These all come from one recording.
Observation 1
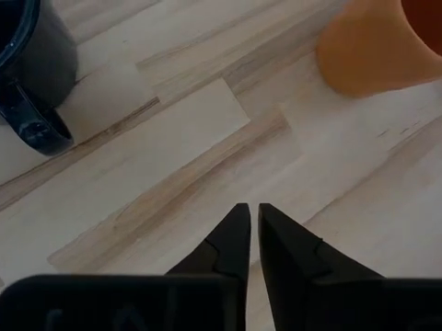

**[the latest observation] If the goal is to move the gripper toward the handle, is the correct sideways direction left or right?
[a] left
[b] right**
a

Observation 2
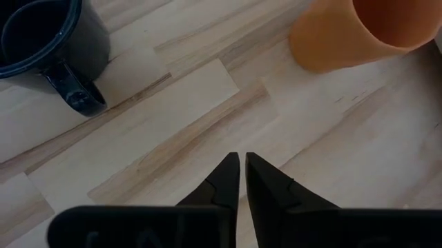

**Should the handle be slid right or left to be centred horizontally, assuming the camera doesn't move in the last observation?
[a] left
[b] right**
b

